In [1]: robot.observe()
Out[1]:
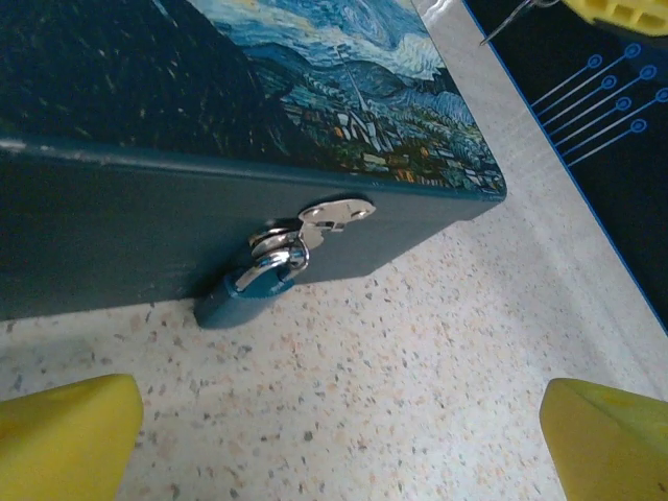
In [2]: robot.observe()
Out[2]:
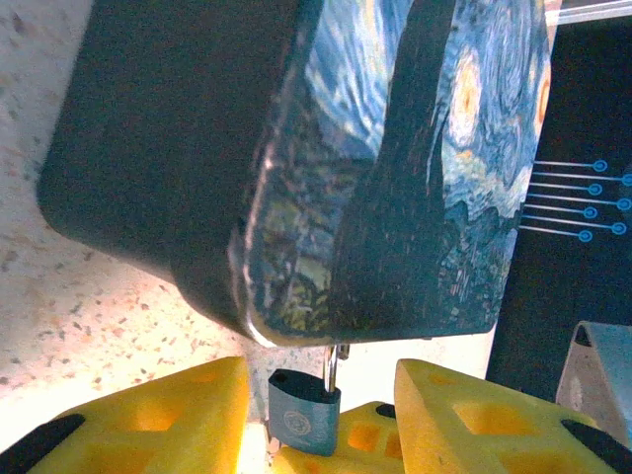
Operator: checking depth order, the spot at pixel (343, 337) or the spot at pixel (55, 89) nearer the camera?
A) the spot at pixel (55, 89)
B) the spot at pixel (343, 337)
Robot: B)
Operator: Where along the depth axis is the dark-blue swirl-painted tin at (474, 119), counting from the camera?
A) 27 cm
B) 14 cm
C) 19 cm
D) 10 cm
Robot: D)
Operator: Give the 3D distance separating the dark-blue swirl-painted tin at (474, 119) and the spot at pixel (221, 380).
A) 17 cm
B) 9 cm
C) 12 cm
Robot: B)
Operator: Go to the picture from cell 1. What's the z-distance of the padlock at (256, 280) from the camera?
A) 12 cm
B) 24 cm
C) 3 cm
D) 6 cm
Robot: A)
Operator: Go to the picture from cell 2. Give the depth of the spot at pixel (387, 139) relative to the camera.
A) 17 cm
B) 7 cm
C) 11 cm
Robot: B)
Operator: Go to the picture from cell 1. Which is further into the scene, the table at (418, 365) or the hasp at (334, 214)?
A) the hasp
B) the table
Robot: B)
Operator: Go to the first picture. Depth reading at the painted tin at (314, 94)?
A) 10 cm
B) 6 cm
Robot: A)
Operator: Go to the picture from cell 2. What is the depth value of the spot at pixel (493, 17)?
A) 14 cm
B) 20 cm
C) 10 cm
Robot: C)
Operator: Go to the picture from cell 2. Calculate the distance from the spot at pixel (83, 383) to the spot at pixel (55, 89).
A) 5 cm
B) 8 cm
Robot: B)
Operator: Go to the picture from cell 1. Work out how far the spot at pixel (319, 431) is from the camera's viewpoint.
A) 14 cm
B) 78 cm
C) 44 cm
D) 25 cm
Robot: A)
